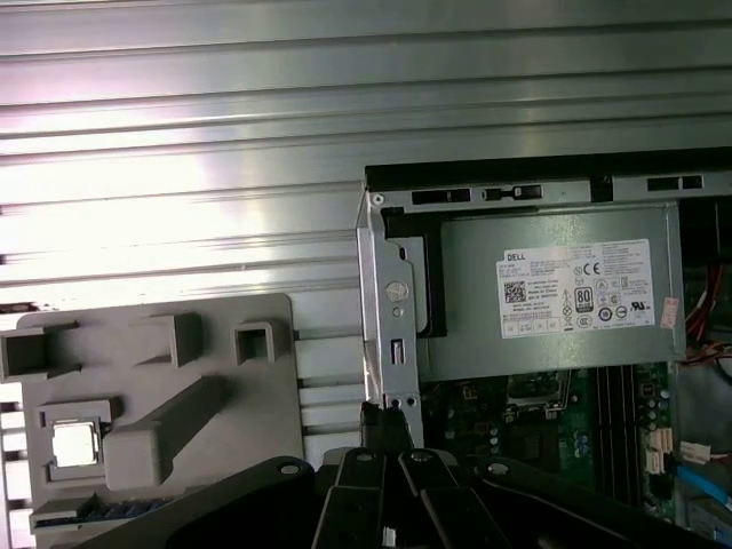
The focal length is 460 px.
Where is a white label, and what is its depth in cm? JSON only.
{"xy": [590, 286], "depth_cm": 22.0}
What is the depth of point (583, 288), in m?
0.220
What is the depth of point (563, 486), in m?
0.098
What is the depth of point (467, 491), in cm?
9.5
